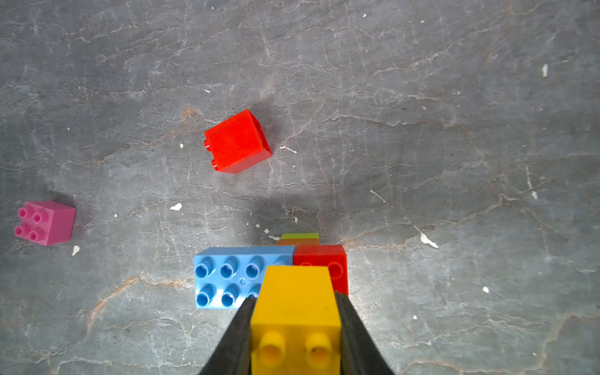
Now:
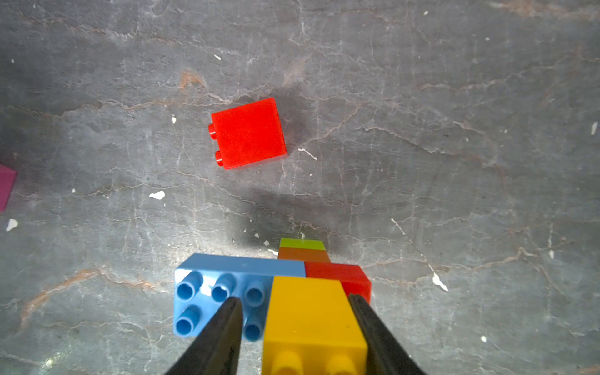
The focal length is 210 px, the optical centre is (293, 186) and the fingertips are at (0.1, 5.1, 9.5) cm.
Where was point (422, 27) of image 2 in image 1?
[363, 27]
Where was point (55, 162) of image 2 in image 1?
[101, 196]
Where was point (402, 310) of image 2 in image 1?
[398, 272]
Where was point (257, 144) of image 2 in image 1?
[240, 147]
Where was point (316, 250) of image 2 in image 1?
[305, 238]
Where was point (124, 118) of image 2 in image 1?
[146, 152]
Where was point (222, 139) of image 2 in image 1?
[215, 149]
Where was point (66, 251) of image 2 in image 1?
[115, 264]
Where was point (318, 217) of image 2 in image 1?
[306, 201]
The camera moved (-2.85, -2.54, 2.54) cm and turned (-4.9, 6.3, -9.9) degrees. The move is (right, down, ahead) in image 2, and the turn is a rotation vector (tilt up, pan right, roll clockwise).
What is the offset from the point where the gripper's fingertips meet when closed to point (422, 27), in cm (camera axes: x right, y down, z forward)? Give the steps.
Match in image 1: (363, 27)
Lens distortion: small
Without the rotation = (363, 27) rotated by (4.9, -6.3, 9.9) degrees = (370, 17)
Parallax in x = 370 − 422 = -52 px
Pixels from centre = 370 − 293 = 77 px
Depth = (focal length × move right − pixels from centre × move ahead) ÷ parallax = (210 × (-2.85) − 77 × 2.54) ÷ (-52) = (-598.5 − 195.58) ÷ (-52) = -794.08 ÷ (-52) = 15.3 cm
Right of the camera ≈ 9.4 cm
Down from the camera ≈ -10.8 cm
Offset = (right, down, depth) − fingertips = (9.4, -10.8, 15.3) − (0.1, 5.1, 9.5) = (9.3, -15.9, 5.8) cm
Between the fingers? no
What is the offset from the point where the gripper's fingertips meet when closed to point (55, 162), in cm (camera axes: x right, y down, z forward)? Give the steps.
Match in image 1: (101, 196)
Lens distortion: small, but non-square pixels can throw off triangulation
Estimated depth ≈ 15.8 cm
Right of the camera = (x − centre x) × depth ÷ focal length = (55 − 293) × 15.8 ÷ 210 = -17.9 cm
Down from the camera = (y − centre y) × depth ÷ focal length = (162 − 186) × 15.8 ÷ 210 = -1.8 cm
Offset = (right, down, depth) − fingertips = (-17.9, -1.8, 15.8) − (0.1, 5.1, 9.5) = (-18.0, -6.9, 6.3) cm
Between the fingers? no
